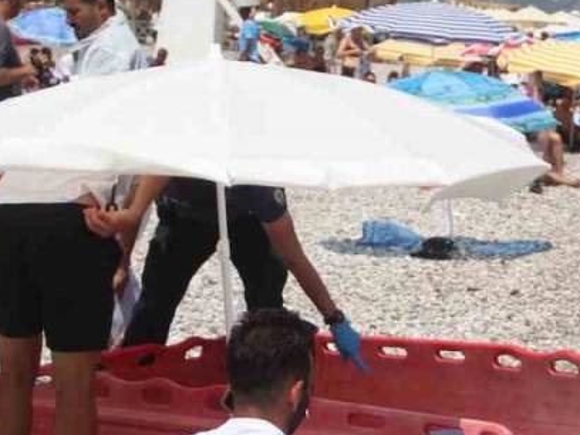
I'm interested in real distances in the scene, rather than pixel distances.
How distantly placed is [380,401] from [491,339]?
2771 millimetres

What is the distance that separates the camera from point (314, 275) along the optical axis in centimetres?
566

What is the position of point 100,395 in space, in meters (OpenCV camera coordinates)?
(-0.65, 0.62, 5.40)

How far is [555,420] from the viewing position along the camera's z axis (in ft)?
19.9

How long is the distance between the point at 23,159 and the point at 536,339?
5020mm

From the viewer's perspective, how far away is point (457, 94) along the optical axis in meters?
16.6

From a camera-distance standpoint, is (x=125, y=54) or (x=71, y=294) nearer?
(x=71, y=294)

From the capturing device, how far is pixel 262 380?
10.5ft

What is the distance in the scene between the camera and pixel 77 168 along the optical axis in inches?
175

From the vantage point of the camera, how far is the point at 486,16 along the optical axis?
27.3 m

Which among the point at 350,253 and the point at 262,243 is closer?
the point at 262,243

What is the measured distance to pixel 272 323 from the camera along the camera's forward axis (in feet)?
11.0

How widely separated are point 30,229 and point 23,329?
1.12ft

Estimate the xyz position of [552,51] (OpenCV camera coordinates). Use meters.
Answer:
(3.92, -2.47, 22.88)

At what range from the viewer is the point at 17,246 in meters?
4.68

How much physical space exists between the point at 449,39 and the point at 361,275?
15365 mm

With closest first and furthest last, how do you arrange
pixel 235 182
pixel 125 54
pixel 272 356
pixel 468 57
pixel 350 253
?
pixel 272 356, pixel 235 182, pixel 125 54, pixel 350 253, pixel 468 57

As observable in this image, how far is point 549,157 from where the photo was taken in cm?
1750

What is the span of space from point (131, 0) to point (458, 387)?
143ft

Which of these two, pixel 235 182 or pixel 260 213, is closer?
pixel 235 182

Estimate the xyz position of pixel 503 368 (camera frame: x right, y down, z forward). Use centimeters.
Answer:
(84, 60, 605)

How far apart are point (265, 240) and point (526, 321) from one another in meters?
3.70

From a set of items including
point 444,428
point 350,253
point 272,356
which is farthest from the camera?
point 350,253
